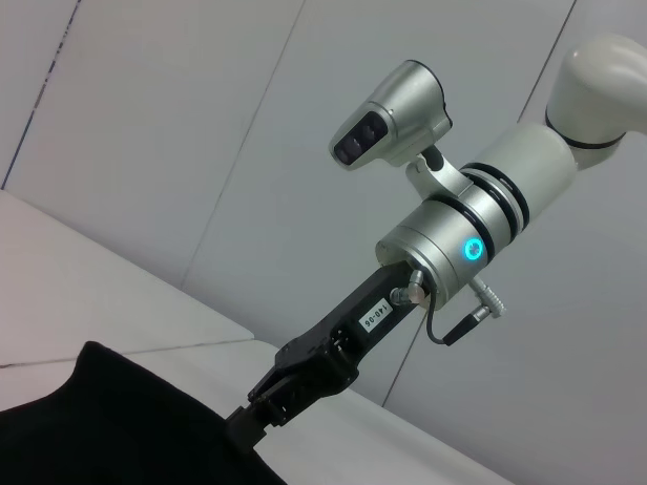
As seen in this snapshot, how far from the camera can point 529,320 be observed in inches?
33.32

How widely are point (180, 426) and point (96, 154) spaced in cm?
71.3

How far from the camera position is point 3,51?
3.268 ft

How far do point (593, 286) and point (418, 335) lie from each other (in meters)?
0.23

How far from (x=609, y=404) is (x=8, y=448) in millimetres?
703

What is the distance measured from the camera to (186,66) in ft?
3.30

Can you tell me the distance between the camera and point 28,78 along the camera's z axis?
1.04 metres

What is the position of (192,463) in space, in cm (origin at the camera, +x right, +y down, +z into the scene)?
(-8.8, 14.9, 43.1)

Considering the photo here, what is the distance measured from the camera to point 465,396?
865 mm

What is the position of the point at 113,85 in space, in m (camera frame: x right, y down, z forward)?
(-0.338, -0.253, 1.037)

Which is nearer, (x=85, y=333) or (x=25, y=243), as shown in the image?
(x=85, y=333)

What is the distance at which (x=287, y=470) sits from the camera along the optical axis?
55.3 centimetres

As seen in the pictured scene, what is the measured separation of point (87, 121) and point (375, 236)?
0.51 meters

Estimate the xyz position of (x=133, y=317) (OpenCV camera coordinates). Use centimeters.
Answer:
(-22.6, 9.0, 76.2)

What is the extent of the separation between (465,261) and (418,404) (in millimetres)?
481

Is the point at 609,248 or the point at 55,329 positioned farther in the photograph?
the point at 609,248

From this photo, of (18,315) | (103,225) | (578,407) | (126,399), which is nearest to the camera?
(126,399)

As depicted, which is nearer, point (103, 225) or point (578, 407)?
point (578, 407)

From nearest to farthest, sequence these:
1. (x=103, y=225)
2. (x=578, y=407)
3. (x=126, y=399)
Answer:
(x=126, y=399)
(x=578, y=407)
(x=103, y=225)

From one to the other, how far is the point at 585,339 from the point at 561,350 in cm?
3.2

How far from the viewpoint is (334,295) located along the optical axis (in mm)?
928

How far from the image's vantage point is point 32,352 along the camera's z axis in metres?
0.55

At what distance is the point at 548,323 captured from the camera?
83.9cm
